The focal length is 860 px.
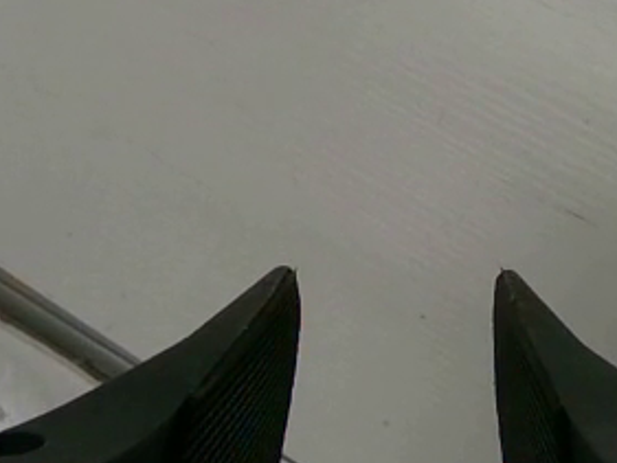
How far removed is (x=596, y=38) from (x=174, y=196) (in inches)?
7.47

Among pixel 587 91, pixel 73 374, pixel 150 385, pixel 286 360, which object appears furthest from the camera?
pixel 73 374

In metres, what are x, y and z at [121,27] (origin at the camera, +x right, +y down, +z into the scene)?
(-0.078, -0.087, 0.375)

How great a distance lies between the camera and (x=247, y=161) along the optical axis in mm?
359

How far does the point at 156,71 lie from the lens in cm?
37.0

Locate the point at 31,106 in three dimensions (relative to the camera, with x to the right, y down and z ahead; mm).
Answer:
(-124, -57, 407)

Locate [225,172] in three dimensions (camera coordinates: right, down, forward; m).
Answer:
(-0.034, -0.025, 0.365)

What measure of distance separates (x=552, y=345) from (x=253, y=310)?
0.140 ft

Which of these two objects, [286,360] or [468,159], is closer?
[286,360]

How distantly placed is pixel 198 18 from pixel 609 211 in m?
0.18

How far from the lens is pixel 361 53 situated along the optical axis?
0.33m

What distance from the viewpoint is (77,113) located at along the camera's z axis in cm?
39.6

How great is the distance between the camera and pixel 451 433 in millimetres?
341

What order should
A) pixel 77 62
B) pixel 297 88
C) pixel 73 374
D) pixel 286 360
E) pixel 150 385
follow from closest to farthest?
pixel 150 385 → pixel 286 360 → pixel 297 88 → pixel 77 62 → pixel 73 374

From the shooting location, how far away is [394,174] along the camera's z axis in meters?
0.33

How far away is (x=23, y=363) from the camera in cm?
43.7

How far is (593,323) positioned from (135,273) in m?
0.20

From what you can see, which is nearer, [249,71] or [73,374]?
[249,71]

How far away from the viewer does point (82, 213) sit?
16.01 inches

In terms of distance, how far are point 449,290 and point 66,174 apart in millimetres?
186

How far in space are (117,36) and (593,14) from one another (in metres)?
0.20

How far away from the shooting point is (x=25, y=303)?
17.15 inches

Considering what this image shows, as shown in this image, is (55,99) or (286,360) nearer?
(286,360)
